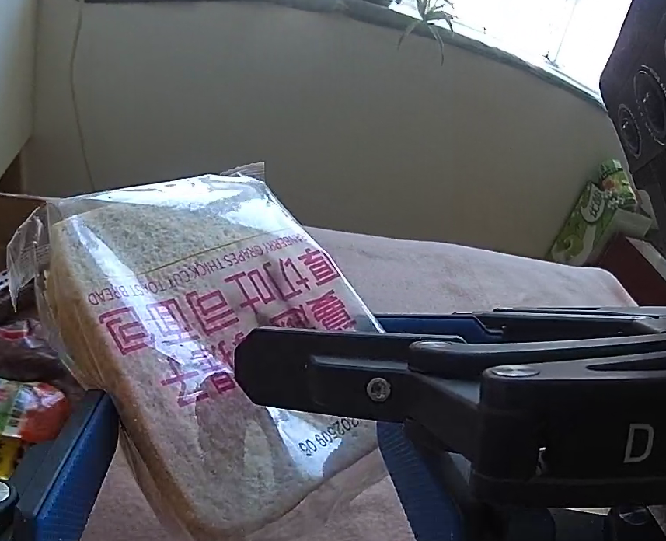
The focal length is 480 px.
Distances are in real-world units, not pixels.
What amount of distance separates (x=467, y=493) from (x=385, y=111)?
79.3cm

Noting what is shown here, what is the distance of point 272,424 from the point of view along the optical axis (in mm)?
110

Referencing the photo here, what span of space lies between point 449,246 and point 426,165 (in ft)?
1.456

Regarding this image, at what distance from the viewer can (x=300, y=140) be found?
0.792m

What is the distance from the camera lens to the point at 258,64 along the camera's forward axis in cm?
70.0

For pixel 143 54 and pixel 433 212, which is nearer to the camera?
pixel 143 54

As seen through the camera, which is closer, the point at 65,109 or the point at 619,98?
the point at 619,98

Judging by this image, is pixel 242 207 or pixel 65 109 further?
pixel 65 109

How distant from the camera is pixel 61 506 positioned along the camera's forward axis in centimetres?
6.9

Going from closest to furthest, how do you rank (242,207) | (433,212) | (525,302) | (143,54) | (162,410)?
(162,410)
(242,207)
(525,302)
(143,54)
(433,212)

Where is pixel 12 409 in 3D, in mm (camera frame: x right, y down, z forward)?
(-133, 60, 162)

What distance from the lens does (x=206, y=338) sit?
11.3 centimetres

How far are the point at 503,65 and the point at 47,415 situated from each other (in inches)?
35.13

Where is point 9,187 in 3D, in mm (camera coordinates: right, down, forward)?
(-558, -149, 688)

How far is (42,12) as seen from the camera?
0.555 meters

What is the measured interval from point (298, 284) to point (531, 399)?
8.7 centimetres

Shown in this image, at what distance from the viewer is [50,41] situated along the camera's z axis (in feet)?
1.919

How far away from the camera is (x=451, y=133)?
33.89 inches

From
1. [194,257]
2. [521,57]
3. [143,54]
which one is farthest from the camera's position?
[521,57]

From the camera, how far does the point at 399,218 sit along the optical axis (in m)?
0.941

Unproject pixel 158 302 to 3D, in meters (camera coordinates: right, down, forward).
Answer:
(-0.043, 0.008, 0.112)

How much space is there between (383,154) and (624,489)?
2.731 feet

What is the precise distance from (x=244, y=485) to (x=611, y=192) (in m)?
1.093
